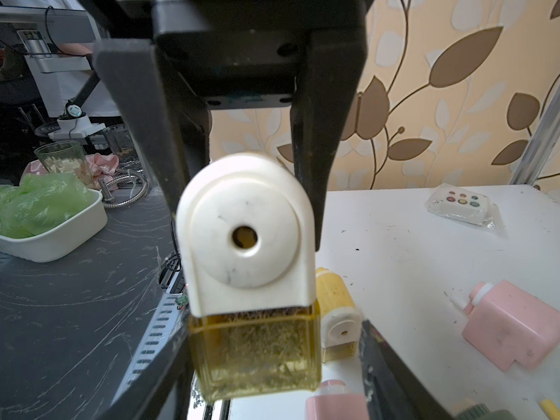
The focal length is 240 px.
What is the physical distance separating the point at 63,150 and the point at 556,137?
123.6 cm

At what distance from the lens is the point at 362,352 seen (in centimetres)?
9.9

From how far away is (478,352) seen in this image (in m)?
0.30

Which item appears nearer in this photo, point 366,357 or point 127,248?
point 366,357

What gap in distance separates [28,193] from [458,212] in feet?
2.89

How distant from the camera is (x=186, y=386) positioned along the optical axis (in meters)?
0.09

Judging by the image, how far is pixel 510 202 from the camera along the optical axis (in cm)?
55.3

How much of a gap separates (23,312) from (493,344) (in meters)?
0.67

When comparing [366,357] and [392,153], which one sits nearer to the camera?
[366,357]

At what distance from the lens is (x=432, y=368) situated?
28.8cm

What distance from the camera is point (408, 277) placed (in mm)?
397

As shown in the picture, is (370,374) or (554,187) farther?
(554,187)

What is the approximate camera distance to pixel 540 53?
1.701ft

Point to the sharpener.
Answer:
(245, 280)

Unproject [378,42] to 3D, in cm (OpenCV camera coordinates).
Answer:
(21.7, -34.3, 51.1)

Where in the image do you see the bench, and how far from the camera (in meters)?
(427, 254), 0.435 meters

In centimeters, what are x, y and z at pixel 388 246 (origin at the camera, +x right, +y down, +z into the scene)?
(20.9, 6.6, 45.7)

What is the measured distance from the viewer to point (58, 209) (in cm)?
46.3

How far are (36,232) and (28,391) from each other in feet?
0.93
